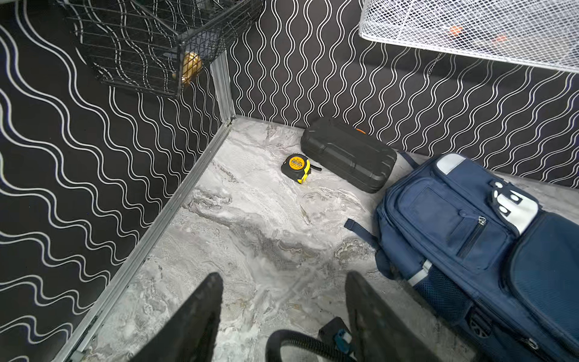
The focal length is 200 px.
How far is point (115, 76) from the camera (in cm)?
31.6
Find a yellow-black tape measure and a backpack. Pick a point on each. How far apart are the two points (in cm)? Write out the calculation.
Yellow-black tape measure: pixel (296, 167), depth ~ 55.7 cm
Backpack: pixel (485, 253), depth ~ 35.6 cm
Difference in the image plane ~ 35.6 cm
Depth difference = 55.7 - 35.6 = 20.1 cm
Straight-line distance = sqrt(difference in the image plane**2 + depth difference**2) = sqrt(35.6**2 + 20.1**2) = 40.9 cm
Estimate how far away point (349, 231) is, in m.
0.474
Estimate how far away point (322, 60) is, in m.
0.568
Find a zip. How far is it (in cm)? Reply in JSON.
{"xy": [477, 231], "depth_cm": 38.1}
